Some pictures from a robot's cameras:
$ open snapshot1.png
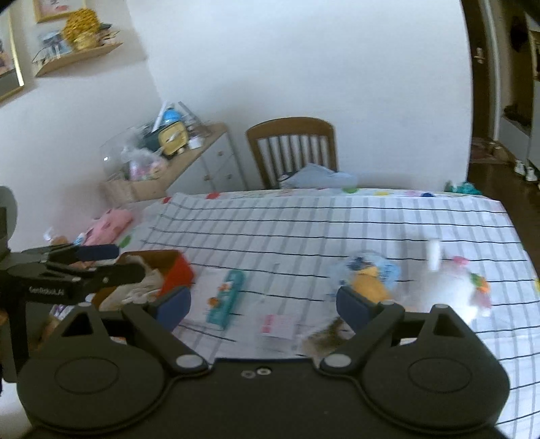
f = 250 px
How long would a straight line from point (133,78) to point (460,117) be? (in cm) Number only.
166.0
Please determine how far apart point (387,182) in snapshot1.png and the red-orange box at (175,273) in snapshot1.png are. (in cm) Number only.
117.2
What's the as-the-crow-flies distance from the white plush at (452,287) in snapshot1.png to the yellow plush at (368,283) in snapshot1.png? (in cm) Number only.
12.4
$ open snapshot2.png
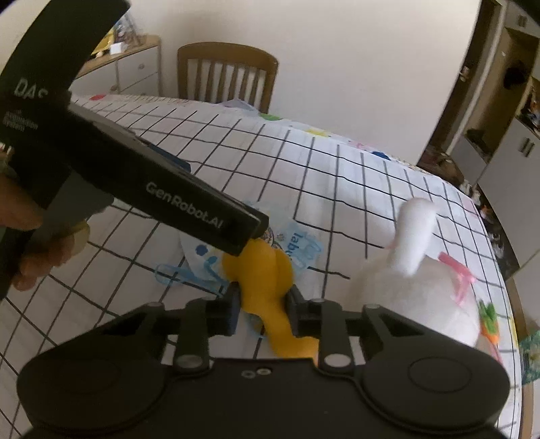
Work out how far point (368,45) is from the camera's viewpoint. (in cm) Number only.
71.7
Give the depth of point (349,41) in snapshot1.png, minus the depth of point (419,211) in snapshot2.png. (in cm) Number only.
69.7
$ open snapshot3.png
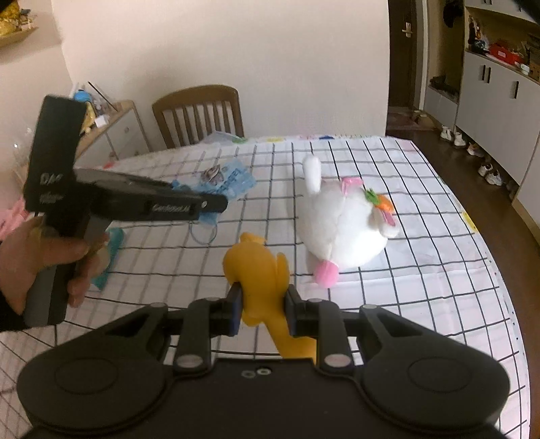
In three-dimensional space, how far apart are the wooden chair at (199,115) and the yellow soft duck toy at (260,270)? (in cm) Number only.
116.9
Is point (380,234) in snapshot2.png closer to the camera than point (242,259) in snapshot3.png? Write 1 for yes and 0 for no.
0
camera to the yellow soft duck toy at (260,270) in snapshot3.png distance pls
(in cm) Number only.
13.3
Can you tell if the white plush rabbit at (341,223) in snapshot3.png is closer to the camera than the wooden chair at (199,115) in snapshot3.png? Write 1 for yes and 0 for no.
1
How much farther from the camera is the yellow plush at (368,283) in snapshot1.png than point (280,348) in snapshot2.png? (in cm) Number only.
19.8
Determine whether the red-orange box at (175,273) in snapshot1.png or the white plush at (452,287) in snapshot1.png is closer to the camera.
white plush
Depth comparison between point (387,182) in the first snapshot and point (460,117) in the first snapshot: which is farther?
point (387,182) in the first snapshot
